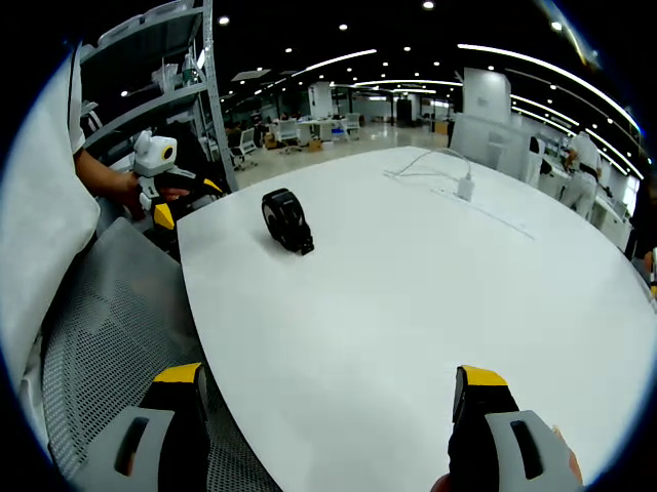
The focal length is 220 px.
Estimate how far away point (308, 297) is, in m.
0.257
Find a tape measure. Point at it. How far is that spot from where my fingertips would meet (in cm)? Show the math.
Where the fingertips would meet: pixel (337, 359), depth: about 12.5 cm
Tape measure: pixel (288, 217), depth: about 30.6 cm
Forward = object depth - fingertip depth = 30.6 - 12.5 = 18.1 cm
Right of the fingertips: about -6.5 cm
Down from the fingertips: about -12.4 cm
Straight-line distance = sqrt(forward^2 + right^2 + down^2) = sqrt(18.1^2 + (-6.5)^2 + (-12.4)^2) = 22.9 cm
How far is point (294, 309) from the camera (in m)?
0.245
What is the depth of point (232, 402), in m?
0.158
